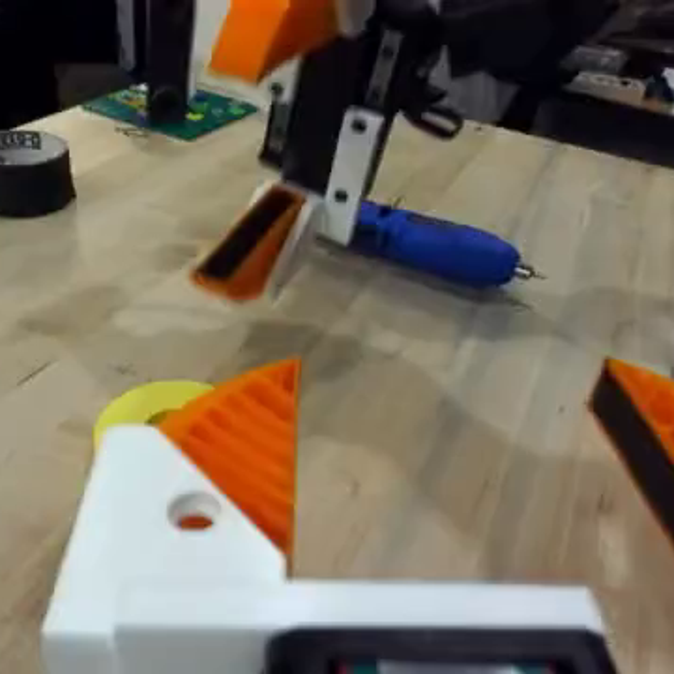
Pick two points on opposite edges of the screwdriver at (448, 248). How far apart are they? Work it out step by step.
True size ≈ 4.7 cm
Edge pixels: (439, 278), (457, 223)
Size in the image = √((457 - 439)² + (278 - 223)²) = 58 px
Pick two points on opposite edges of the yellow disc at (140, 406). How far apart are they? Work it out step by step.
True size ≈ 6.5 cm
Edge pixels: (96, 424), (200, 383)
Size in the image = √((200 - 96)² + (424 - 383)²) = 112 px
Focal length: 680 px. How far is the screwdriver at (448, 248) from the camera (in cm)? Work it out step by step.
Depth = focal length × true size / size in the image = 680 × 4.7 / 58 = 55.1 cm
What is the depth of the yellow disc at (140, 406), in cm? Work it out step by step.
Depth = focal length × true size / size in the image = 680 × 6.5 / 112 = 39.5 cm
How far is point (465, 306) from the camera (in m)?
0.541
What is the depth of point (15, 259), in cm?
53.1
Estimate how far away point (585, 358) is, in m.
0.499
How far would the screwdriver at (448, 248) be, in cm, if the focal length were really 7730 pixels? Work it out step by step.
Depth = focal length × true size / size in the image = 7730 × 4.7 / 58 = 626.4 cm
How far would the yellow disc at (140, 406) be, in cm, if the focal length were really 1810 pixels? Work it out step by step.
Depth = focal length × true size / size in the image = 1810 × 6.5 / 112 = 105.0 cm
